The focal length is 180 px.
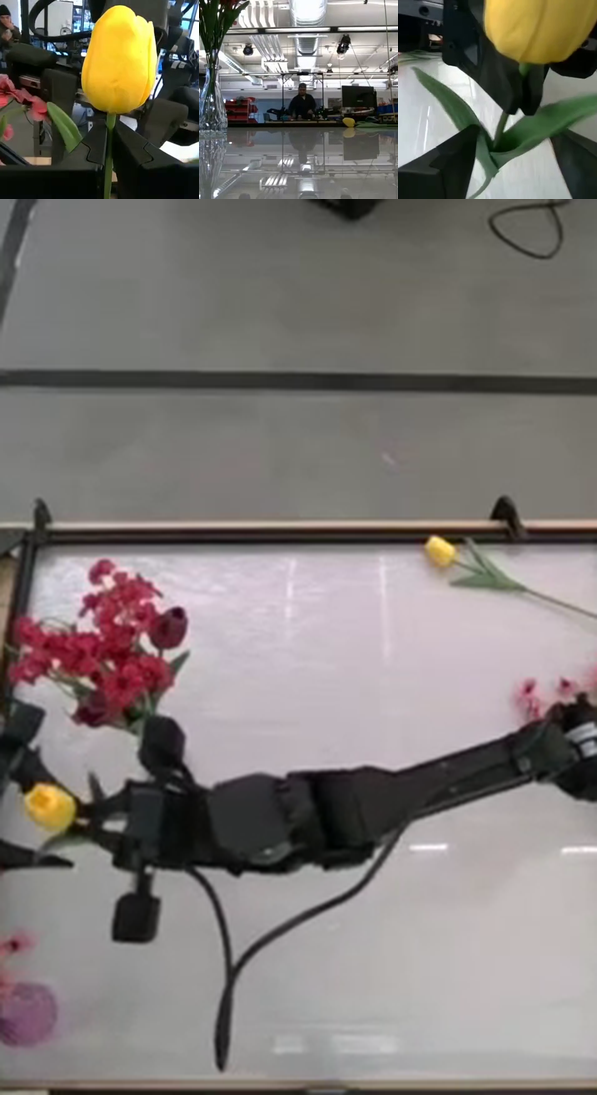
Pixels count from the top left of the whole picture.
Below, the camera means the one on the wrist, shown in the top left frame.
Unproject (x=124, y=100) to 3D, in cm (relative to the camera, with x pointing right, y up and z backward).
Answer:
(1.2, 0.0, -8.7)

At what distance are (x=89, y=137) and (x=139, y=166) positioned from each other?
0.084 feet

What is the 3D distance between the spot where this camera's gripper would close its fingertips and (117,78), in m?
0.037

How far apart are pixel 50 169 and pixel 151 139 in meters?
0.137

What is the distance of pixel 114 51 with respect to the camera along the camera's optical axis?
8.3 centimetres

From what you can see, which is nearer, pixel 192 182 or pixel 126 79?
pixel 192 182

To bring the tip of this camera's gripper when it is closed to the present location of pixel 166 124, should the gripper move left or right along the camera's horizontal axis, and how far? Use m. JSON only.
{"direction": "right", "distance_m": 0.049}

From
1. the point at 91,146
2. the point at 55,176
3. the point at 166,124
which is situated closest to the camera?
the point at 55,176

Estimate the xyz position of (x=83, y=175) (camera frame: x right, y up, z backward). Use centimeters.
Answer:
(-0.3, -1.4, -3.4)

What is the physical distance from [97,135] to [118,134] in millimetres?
11

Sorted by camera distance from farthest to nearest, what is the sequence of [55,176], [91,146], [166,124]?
[166,124] > [91,146] > [55,176]

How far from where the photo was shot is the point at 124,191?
0.259 ft

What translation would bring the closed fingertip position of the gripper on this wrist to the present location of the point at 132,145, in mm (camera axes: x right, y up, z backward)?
(6, -1, 37)

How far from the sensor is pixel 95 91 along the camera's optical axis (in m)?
0.088

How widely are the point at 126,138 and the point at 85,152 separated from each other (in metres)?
0.022

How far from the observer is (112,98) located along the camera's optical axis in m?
0.086

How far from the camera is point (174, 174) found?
0.135 ft

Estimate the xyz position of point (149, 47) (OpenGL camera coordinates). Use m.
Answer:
(0.024, 0.025, -0.087)

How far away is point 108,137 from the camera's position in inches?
3.53

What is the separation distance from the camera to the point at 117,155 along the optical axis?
88mm

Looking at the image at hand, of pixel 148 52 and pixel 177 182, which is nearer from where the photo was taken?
pixel 177 182

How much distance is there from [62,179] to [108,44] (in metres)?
0.064

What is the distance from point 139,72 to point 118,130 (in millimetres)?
30

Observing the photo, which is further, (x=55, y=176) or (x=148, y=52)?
(x=148, y=52)

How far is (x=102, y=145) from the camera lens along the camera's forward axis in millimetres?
72

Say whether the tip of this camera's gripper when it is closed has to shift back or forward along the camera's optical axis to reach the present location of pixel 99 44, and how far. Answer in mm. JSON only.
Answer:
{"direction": "back", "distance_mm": 25}

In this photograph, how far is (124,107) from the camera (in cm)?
8.8
